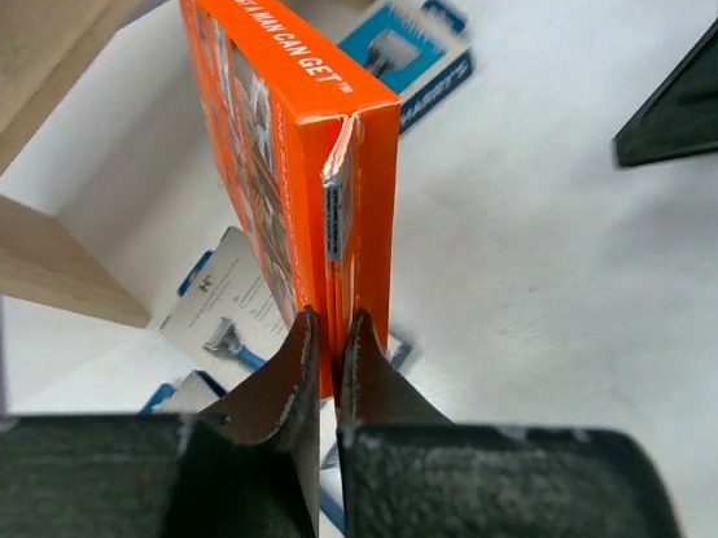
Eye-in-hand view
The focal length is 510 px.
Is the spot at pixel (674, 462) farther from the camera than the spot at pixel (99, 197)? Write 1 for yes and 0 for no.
0
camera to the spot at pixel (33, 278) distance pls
14.8 inches.
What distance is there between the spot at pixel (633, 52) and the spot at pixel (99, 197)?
21.3 inches.
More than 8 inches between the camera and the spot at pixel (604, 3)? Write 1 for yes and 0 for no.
1
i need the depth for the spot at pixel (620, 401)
13.8 inches.
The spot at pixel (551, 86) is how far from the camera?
16.9 inches.
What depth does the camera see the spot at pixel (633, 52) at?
16.4 inches.
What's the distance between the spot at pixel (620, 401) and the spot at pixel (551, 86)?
10.3 inches.
